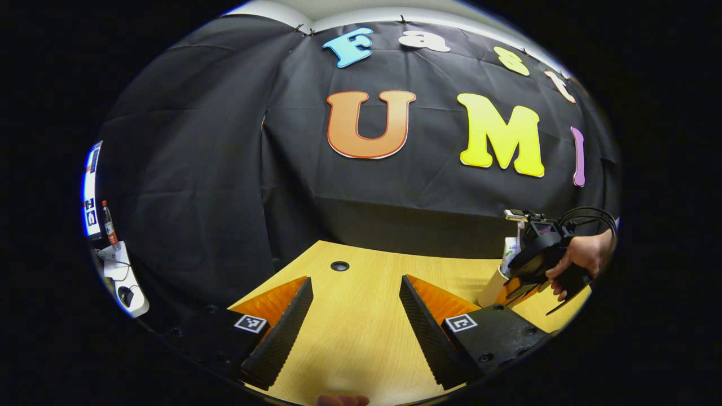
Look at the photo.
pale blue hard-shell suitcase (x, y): Not in frame
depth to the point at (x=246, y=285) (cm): 52.5
